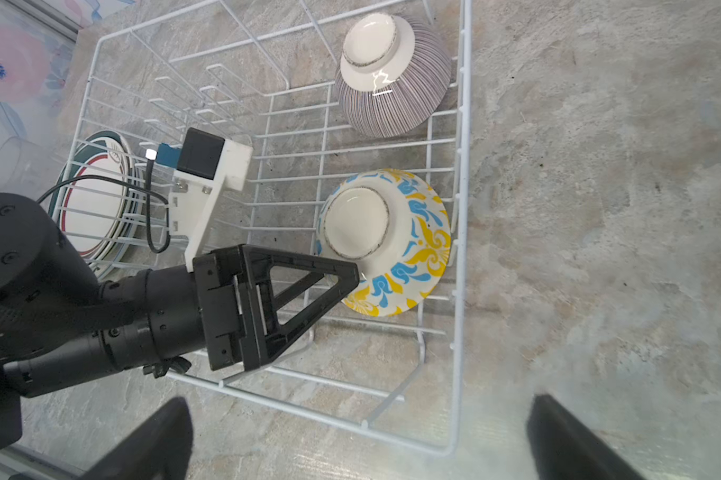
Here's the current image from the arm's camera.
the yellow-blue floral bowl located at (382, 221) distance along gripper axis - 149 millimeters.
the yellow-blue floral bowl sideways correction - Right 17 millimeters.
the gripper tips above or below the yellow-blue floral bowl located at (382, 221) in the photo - Below.
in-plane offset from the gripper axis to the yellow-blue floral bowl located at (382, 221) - Right 17 millimeters, then down 24 millimeters.
